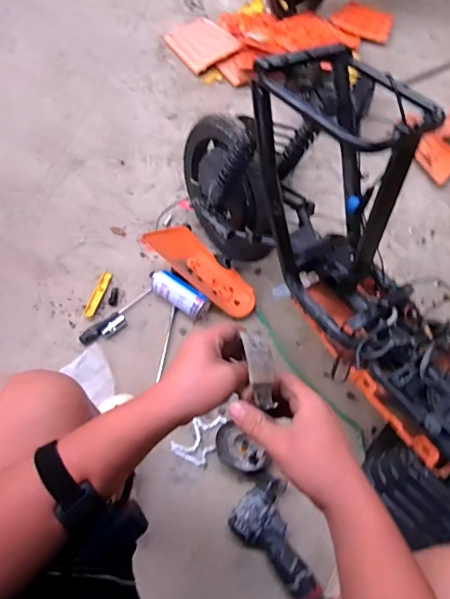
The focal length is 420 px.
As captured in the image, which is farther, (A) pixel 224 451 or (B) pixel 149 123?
(B) pixel 149 123

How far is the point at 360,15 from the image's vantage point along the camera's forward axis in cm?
212.4

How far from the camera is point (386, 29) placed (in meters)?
2.06

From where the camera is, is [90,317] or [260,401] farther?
[90,317]

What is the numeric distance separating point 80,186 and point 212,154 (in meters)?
0.56

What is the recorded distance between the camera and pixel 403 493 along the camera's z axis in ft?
2.58

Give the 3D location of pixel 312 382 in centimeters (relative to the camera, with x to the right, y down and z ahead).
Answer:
(22.9, 21.4, 111.7)

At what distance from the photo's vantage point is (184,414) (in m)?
0.43

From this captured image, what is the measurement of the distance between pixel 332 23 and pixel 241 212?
1691 millimetres

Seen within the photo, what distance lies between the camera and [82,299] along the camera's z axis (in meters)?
1.20

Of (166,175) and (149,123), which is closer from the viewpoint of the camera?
(166,175)

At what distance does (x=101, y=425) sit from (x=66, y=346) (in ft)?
2.52

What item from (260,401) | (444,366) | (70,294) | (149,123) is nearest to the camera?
(260,401)

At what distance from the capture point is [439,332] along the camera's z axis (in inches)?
32.92

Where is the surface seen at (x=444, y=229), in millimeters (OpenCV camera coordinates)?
(751, -243, 1424)

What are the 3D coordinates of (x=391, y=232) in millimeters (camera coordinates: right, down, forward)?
(545, -221, 1365)

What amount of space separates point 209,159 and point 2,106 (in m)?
1.16

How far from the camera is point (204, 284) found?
3.982 feet

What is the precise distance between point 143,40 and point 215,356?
219.5 centimetres

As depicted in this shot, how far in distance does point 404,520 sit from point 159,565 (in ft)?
1.59

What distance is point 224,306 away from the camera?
1.21 metres

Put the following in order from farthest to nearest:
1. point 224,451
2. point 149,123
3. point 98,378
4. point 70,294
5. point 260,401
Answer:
point 149,123, point 70,294, point 98,378, point 224,451, point 260,401

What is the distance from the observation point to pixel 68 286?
3.983 ft
